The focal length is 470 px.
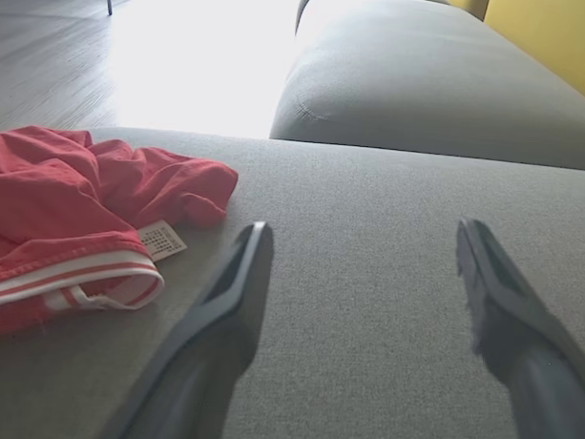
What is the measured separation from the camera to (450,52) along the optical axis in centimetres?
85.4

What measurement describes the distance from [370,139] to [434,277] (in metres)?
0.372

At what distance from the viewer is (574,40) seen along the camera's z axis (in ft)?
3.018

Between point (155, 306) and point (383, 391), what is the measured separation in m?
0.130

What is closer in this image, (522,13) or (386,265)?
(386,265)

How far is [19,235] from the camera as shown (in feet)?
0.869

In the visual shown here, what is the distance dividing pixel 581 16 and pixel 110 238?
3.471 feet

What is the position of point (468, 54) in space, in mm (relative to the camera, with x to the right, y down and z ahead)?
(341, -321, 856)

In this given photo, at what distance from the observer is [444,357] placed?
243 millimetres

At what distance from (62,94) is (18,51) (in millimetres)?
463

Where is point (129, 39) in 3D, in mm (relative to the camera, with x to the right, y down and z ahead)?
(-673, -755, 2021)

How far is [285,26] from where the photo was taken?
2500mm

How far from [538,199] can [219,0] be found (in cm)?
289.3

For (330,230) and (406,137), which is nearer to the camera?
(330,230)

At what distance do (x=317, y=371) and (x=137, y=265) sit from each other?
110 millimetres

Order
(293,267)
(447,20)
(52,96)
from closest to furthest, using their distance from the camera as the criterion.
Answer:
(293,267) → (447,20) → (52,96)

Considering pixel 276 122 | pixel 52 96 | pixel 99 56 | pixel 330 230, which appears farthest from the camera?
pixel 99 56

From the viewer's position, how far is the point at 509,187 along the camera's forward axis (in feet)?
1.316

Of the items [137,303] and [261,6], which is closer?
[137,303]

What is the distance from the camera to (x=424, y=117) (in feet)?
2.070

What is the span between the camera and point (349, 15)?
3.548 ft

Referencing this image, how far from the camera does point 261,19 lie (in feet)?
8.394

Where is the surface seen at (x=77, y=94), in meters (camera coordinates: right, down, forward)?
(-0.641, -0.382, 1.491)
